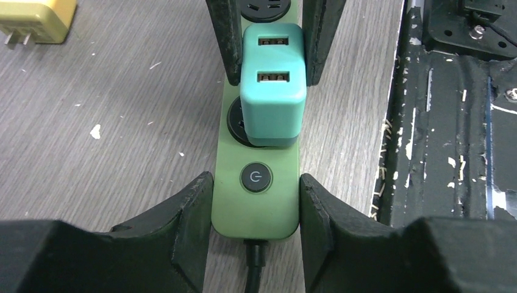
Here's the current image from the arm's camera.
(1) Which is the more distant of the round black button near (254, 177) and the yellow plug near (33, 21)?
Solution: The yellow plug.
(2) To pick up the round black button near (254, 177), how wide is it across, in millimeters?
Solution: 15 millimeters.
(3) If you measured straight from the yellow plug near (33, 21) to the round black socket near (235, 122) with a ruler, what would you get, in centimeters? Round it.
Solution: 17 centimeters.
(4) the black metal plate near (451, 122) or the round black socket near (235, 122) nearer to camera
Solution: The round black socket.
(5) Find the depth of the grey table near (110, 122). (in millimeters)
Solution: 183 millimeters.
